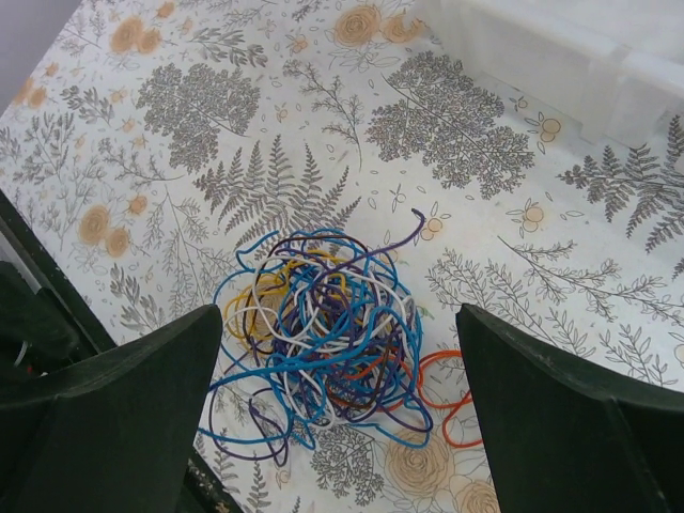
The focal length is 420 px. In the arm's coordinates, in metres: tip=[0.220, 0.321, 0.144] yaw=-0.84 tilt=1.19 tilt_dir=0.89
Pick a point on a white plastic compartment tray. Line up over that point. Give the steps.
White plastic compartment tray: at (602, 61)
Where the gripper would land: (416, 345)
Gap right in the picture ≈ 0.108 m
Gap up in the picture ≈ 0.118 m
Picture right, in the arm's axes = (cos(yaw), sin(yaw)) = (cos(-0.84), sin(-0.84)) = (0.667, -0.745)
Picture up, in the arm's axes = (-sin(yaw), cos(yaw)) = (0.745, 0.667)
Move = gap right × picture right + gap up × picture up = 0.108 × (0.667, -0.745) + 0.118 × (0.745, 0.667) = (0.160, -0.002) m
Target = tip + move = (0.220, 0.321) + (0.160, -0.002) = (0.380, 0.319) m
Distance to move = √(0.160² + (-0.002)²) = 0.160 m
Lined up already (within 0.02 m)? 0.160 ≥ 0.02, so no
